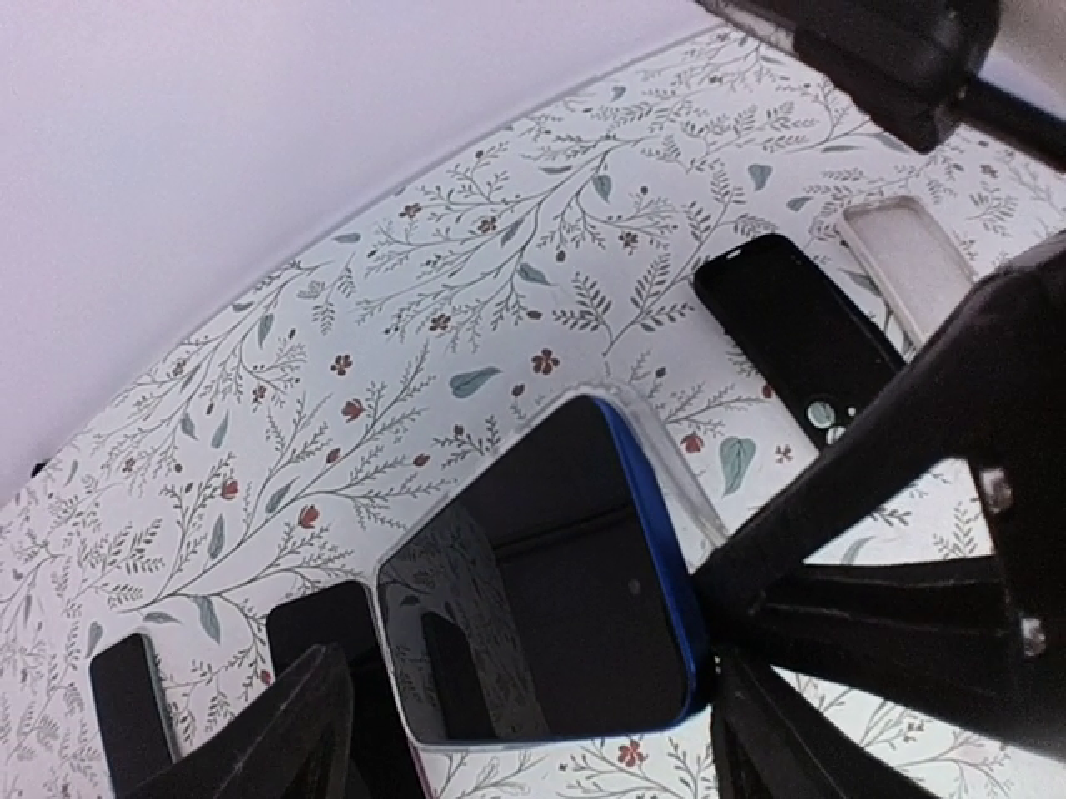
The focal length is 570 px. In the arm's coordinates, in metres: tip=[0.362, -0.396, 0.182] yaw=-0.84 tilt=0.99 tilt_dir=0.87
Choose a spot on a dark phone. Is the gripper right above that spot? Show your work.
Dark phone: pixel (335, 615)
Where the gripper would land: (605, 689)
Gap right in the picture ≈ -0.143 m
Gap up in the picture ≈ 0.037 m
Picture right, in the arm's axes = (cos(yaw), sin(yaw)) = (cos(-0.84), sin(-0.84)) = (0.667, -0.745)
Picture up, in the arm's axes = (-sin(yaw), cos(yaw)) = (0.745, 0.667)
Move = gap right * picture right + gap up * picture up = -0.143 * (0.667, -0.745) + 0.037 * (0.745, 0.667) = (-0.068, 0.131) m
New position = tip + move = (0.362, -0.396) + (-0.068, 0.131) = (0.294, -0.265) m
Distance to move = sqrt((-0.068)^2 + 0.131^2) = 0.148 m
Lined up (within 0.02 m)? 0.148 >= 0.02, so no
